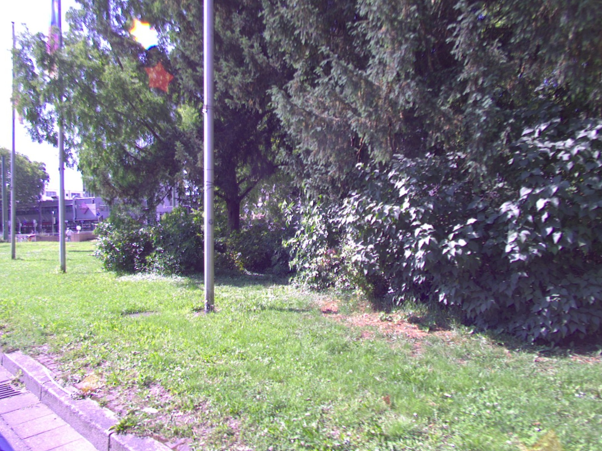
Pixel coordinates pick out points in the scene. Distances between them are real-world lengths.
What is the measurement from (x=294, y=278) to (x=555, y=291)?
6.33 metres

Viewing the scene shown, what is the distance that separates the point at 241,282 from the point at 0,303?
4.77m

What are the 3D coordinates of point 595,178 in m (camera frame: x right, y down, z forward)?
(2.78, -0.43, 3.83)

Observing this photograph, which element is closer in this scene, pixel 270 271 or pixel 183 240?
pixel 183 240

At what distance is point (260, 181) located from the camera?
38.6ft

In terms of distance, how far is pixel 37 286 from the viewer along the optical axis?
30.2ft

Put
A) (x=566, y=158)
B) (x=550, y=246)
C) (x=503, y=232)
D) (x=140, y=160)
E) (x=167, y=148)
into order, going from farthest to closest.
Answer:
(x=167, y=148), (x=140, y=160), (x=503, y=232), (x=566, y=158), (x=550, y=246)

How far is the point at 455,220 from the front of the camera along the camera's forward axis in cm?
459

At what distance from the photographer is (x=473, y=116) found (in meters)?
4.01

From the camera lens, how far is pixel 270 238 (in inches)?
504

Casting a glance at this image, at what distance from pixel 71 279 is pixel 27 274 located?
3.13 m

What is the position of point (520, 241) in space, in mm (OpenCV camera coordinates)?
(2031, 149, 3746)

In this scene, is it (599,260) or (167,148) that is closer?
(599,260)

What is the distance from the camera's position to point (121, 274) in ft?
36.1

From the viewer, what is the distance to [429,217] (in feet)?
13.7

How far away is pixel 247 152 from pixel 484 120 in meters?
8.55

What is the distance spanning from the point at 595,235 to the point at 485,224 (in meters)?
0.93

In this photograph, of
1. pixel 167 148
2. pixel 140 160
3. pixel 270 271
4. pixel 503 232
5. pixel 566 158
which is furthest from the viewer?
pixel 270 271

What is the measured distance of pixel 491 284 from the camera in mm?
4171

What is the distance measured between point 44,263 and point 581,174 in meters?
17.4

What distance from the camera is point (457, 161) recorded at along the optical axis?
4547mm

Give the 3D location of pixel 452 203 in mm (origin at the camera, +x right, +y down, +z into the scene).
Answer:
(1601, -224, 4272)

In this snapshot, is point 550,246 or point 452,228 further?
point 452,228
